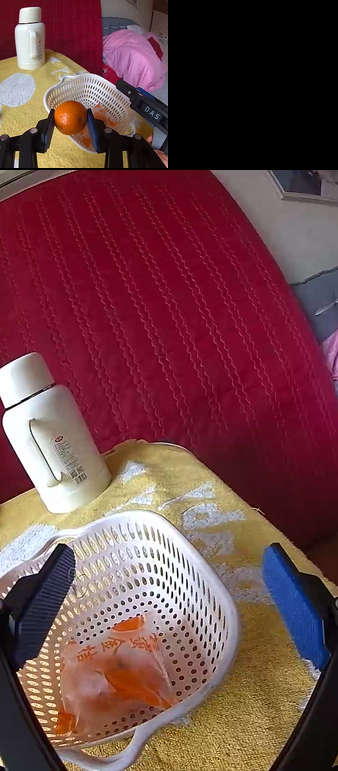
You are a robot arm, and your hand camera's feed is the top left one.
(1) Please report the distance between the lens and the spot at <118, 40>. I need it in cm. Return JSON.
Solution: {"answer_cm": 129}
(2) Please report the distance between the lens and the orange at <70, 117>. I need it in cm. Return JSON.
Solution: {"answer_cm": 9}
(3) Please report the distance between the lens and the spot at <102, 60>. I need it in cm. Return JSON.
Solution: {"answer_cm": 136}
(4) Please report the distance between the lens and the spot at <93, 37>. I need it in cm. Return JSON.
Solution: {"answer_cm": 107}
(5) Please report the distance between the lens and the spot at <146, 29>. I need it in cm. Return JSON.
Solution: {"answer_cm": 250}
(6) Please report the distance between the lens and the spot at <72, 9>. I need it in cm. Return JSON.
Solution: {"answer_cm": 81}
